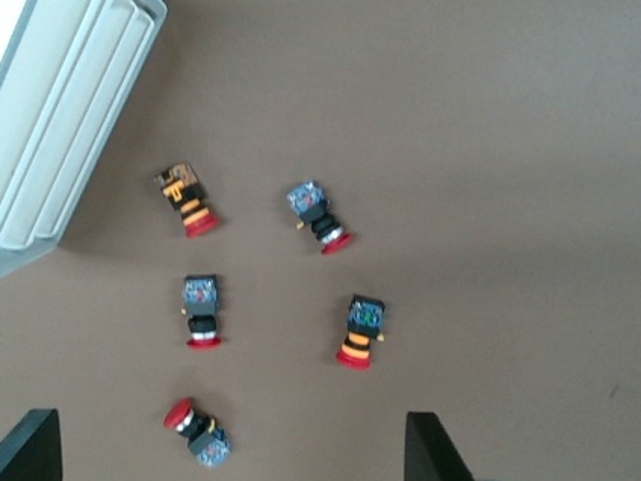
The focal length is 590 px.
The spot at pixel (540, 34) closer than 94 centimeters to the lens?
yes
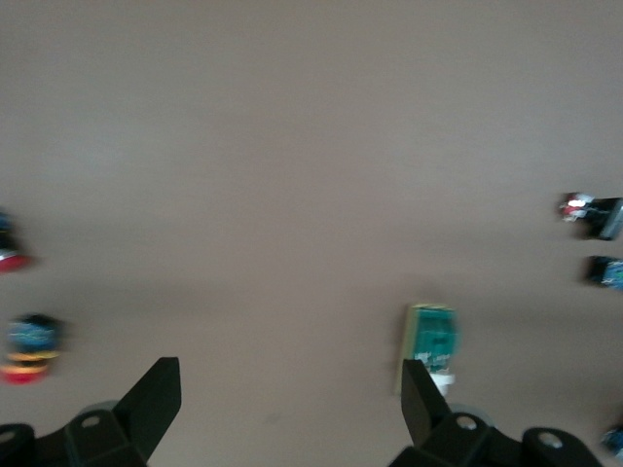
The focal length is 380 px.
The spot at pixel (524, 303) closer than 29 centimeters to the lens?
no
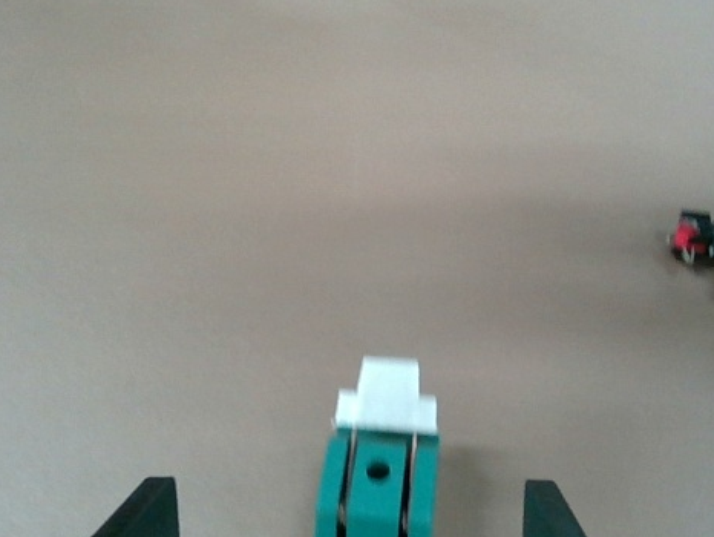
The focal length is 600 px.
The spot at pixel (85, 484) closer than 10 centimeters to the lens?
no
